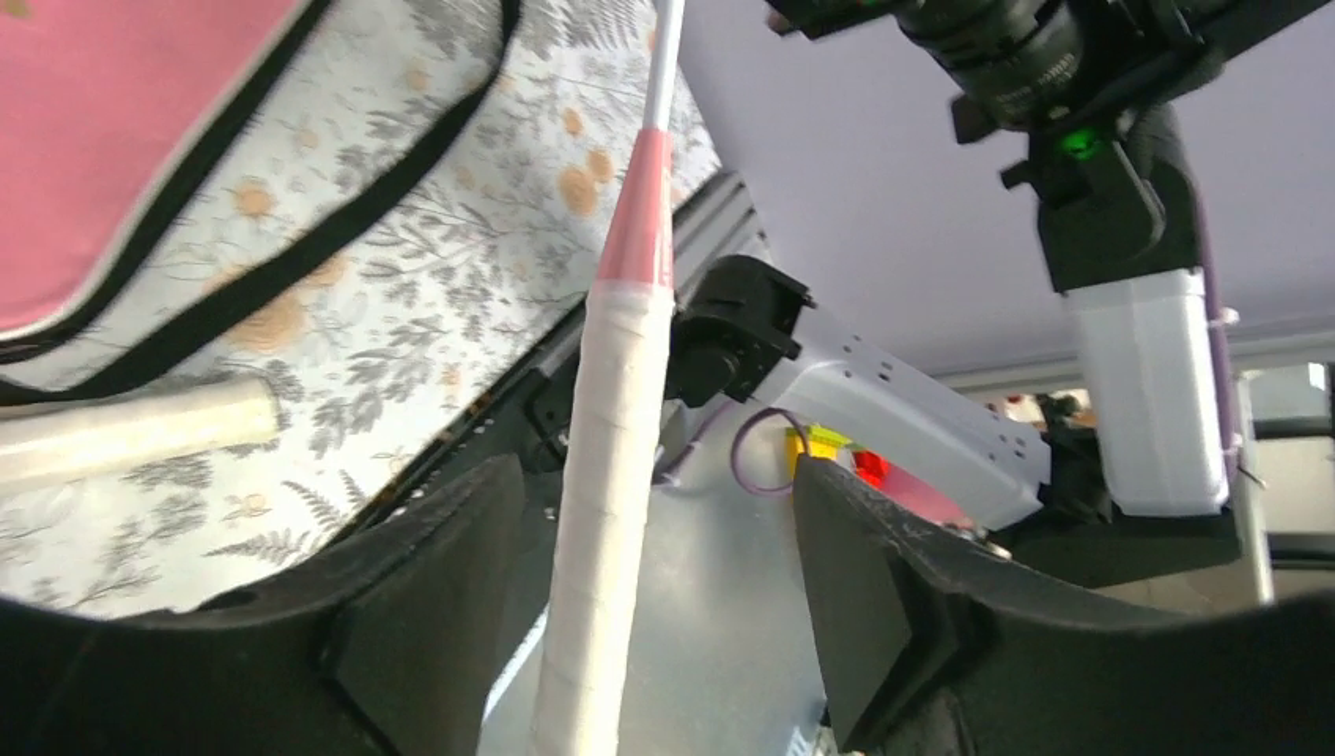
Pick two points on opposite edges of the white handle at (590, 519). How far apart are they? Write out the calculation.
True size ≈ 2.3 cm
Edge pixels: (561, 516), (644, 527)
Size in pixels = √((644 - 561)² + (527 - 516)²) = 84 px
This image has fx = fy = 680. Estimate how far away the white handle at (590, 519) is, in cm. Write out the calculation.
Distance = focal length · true size / size in pixels = 680 · 2.3 / 84 = 18.6 cm
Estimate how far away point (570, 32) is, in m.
0.537
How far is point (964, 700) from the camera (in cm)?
6.5
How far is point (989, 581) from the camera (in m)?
0.079
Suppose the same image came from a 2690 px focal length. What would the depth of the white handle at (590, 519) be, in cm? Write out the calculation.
Distance = focal length · true size / size in pixels = 2690 · 2.3 / 84 = 73.7 cm
